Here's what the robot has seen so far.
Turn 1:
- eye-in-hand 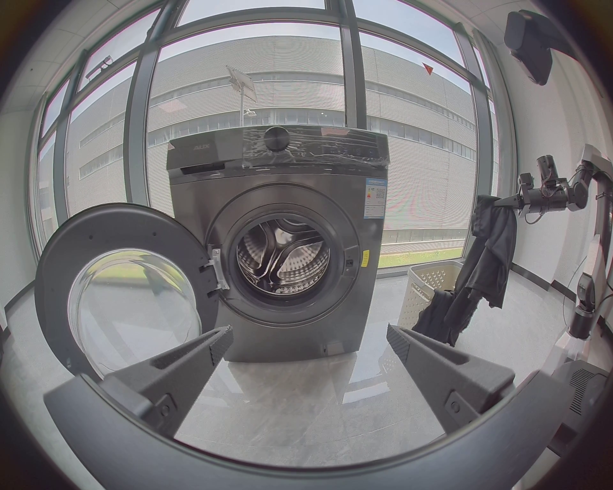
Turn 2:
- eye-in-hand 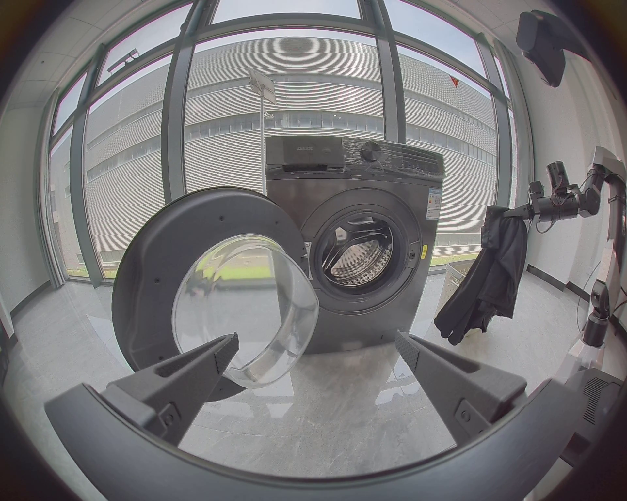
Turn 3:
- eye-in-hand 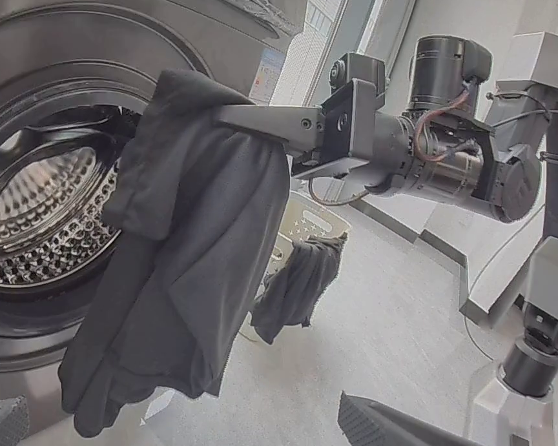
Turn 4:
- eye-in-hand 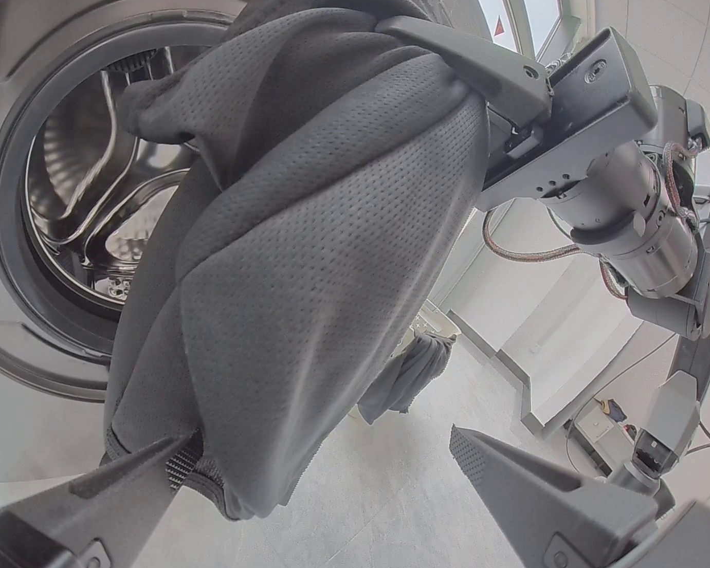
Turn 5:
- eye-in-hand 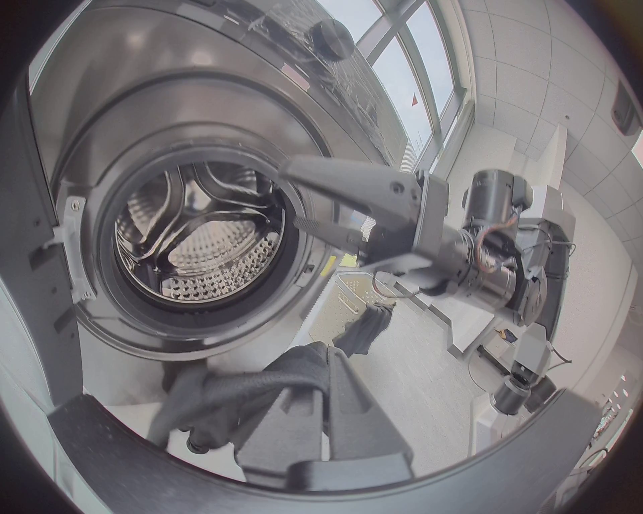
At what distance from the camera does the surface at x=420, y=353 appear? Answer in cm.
114.5
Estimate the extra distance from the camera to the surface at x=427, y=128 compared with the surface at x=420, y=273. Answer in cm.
135.3
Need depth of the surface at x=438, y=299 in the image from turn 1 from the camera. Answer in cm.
47.1
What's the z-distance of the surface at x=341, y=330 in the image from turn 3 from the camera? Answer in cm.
120.4
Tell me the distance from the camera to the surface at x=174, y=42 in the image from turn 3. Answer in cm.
30.1
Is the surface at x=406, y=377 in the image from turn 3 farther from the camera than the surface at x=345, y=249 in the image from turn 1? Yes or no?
yes
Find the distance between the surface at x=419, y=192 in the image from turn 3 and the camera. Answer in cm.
26.3
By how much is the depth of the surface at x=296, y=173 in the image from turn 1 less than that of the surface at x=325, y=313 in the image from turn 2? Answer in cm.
22.5
